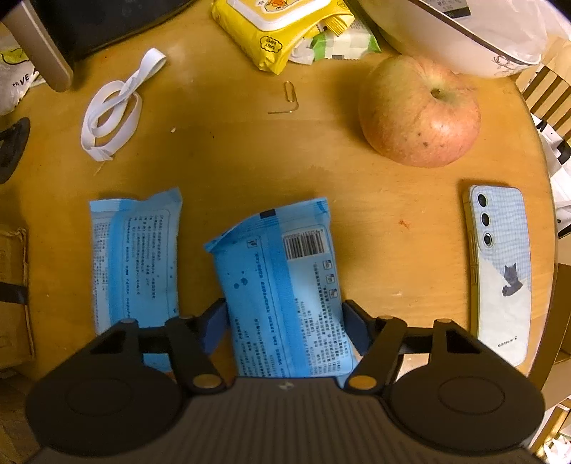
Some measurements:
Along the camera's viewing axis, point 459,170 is 173 millimetres out.
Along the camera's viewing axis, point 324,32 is 164 millimetres out.
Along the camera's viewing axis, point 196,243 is 169 millimetres out.
